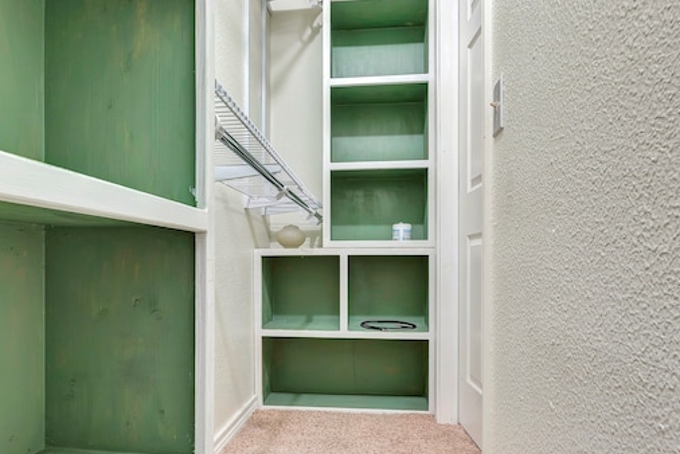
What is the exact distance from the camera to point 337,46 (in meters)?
2.11

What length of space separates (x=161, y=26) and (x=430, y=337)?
1.43 metres

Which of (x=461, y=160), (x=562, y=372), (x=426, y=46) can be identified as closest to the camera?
(x=562, y=372)

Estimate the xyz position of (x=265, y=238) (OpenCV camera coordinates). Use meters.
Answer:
(-0.37, 0.06, 2.01)

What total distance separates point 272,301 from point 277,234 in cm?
35

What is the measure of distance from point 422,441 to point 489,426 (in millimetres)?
611

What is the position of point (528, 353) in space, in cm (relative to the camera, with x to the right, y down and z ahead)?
(33, 22, 72)

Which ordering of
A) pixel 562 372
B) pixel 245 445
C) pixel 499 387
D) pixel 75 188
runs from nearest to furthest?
pixel 75 188, pixel 562 372, pixel 499 387, pixel 245 445

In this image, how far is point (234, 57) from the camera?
1.64 m

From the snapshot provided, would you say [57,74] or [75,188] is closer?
[75,188]

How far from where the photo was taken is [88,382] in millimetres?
660

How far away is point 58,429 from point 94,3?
72 cm

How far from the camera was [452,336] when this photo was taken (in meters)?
1.64

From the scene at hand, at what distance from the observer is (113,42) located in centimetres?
68

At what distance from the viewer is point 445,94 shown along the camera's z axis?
1.72 m

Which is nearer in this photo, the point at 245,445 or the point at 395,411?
the point at 245,445

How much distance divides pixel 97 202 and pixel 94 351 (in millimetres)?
360

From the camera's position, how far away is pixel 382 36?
82.4 inches

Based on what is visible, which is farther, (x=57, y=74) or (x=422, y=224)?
(x=422, y=224)

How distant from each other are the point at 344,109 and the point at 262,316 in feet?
3.58

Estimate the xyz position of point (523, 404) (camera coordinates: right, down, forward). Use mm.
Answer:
(327, 319, 739)

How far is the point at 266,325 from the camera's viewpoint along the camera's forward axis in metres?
1.84

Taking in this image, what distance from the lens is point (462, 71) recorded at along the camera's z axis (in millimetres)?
1674
